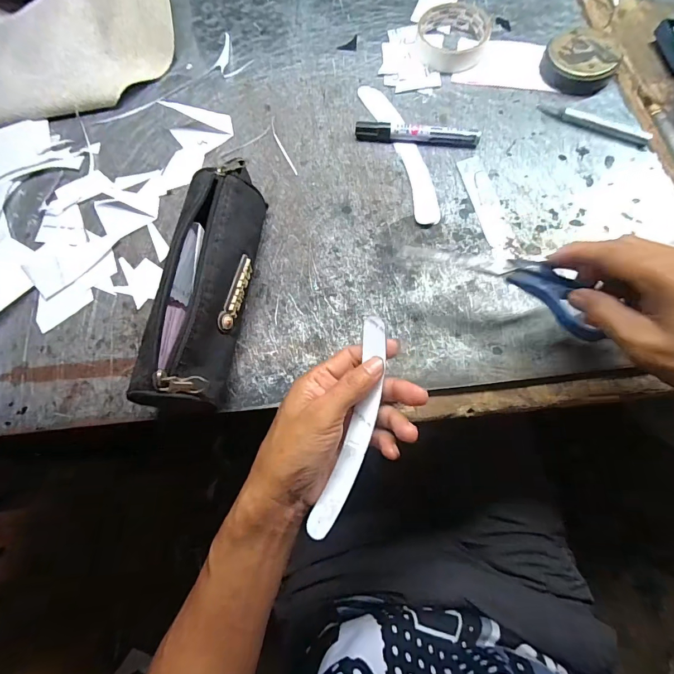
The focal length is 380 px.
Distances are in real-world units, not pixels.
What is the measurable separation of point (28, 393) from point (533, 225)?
1.667 ft

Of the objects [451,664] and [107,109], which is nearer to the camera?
[451,664]

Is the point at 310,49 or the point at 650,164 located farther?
the point at 310,49

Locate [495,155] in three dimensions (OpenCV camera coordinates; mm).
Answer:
(168, -193, 407)

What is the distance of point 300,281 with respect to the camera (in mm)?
377

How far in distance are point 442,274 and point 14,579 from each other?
1513 millimetres

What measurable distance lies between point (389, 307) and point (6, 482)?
1.540 metres

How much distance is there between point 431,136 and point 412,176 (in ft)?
0.156

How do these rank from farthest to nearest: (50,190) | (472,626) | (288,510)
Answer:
(50,190)
(472,626)
(288,510)

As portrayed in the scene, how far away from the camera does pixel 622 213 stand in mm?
369

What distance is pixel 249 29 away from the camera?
1.625 ft

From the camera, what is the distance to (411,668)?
0.311 metres

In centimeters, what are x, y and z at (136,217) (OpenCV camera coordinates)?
(-21.4, -12.8, 40.8)

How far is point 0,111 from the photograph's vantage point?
0.450m

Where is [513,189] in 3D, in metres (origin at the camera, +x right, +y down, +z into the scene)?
(0.181, -0.151, 0.392)

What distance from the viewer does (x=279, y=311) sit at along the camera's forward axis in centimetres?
36.8

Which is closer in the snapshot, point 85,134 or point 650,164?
point 650,164

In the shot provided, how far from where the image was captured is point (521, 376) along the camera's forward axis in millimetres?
323

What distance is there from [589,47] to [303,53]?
32.3 cm

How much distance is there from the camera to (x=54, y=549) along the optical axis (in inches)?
50.07

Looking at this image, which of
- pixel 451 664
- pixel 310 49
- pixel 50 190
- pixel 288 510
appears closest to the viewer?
pixel 288 510

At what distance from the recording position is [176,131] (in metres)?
0.447

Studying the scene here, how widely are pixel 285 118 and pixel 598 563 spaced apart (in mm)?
1393
